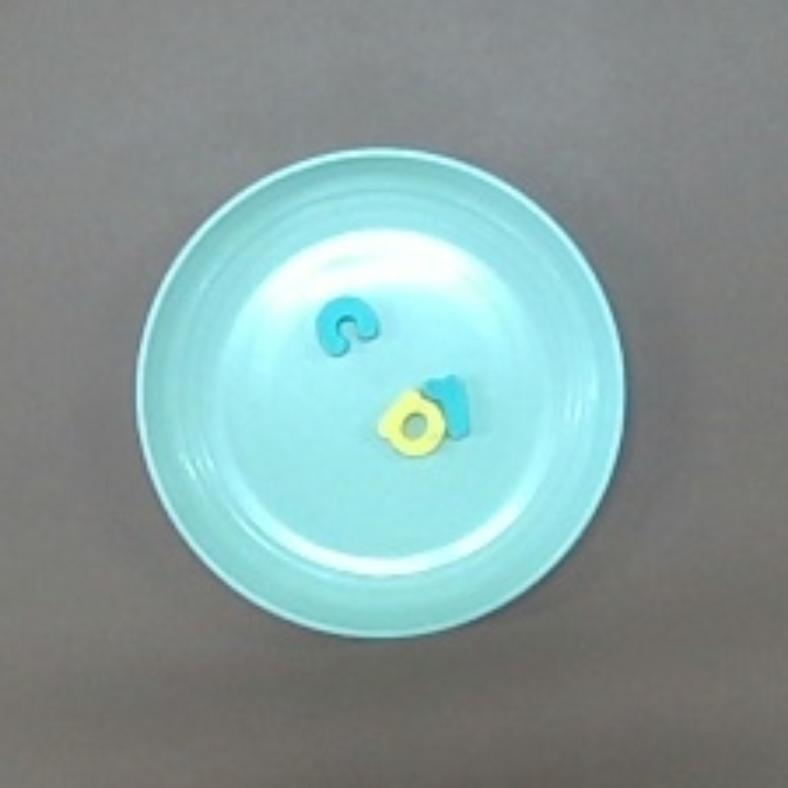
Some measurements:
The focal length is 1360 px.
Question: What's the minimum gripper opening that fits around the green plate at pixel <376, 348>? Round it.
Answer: about 20 centimeters

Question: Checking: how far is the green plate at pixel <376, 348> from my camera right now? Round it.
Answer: about 56 centimeters

